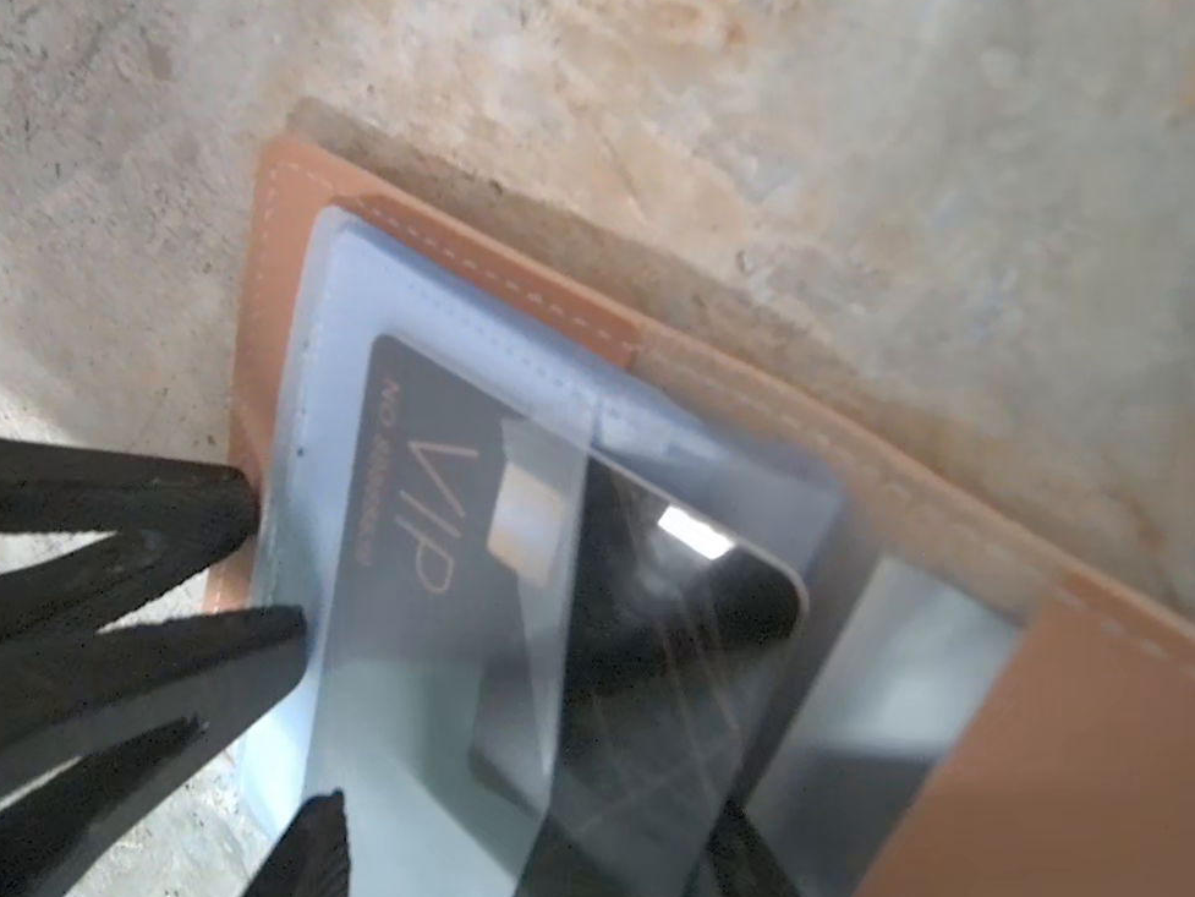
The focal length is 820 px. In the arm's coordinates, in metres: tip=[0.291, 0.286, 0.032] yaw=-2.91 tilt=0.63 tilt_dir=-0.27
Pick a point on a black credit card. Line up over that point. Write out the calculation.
Black credit card: at (434, 584)
Spot straight below the gripper: (580, 763)
Gap right in the image ≈ -0.024 m
Gap up in the image ≈ 0.017 m
Image right, in the arm's axes = (cos(yaw), sin(yaw)) = (cos(-2.91), sin(-2.91)) = (-0.973, -0.230)
Image up, in the arm's axes = (-sin(yaw), cos(yaw)) = (0.230, -0.973)
Move = gap right × image right + gap up × image up = -0.024 × (-0.973, -0.230) + 0.017 × (0.230, -0.973) = (0.027, -0.011) m
Goal = tip + move = (0.291, 0.286) + (0.027, -0.011) = (0.318, 0.275) m
Length of the move = √(0.027² + (-0.011)²) = 0.029 m
Lined up already (within 0.02 m)? 0.029 ≥ 0.02, so no
